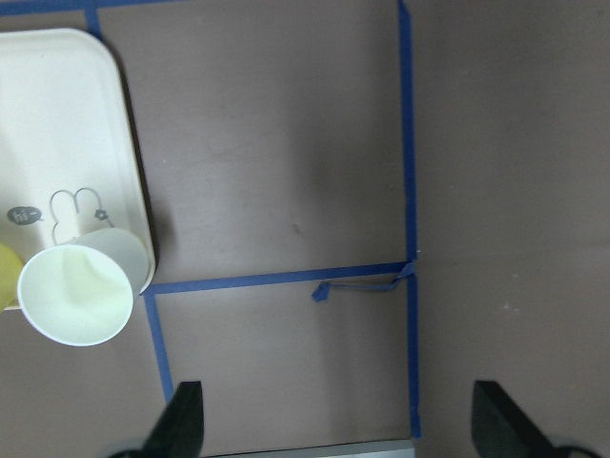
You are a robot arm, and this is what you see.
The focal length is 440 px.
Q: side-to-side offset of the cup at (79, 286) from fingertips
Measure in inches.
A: left 8.0 in
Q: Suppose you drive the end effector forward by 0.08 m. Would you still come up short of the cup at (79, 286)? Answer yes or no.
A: yes
